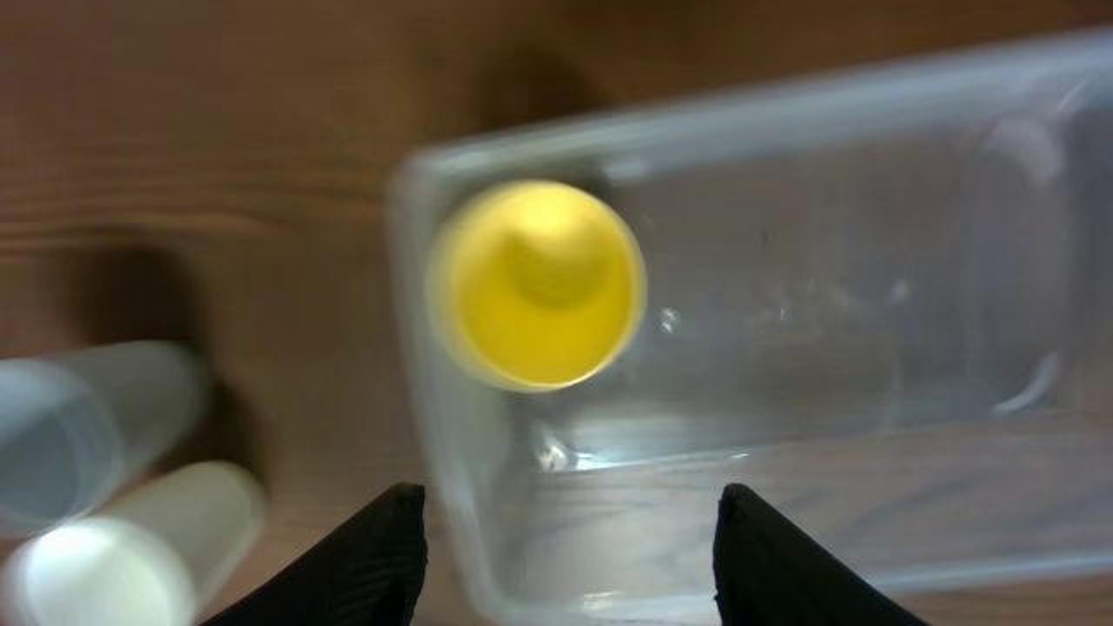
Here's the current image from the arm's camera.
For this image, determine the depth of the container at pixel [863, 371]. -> About 0.302 metres
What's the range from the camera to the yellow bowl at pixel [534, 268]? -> About 0.235 metres
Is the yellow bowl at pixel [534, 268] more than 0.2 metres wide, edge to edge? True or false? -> False
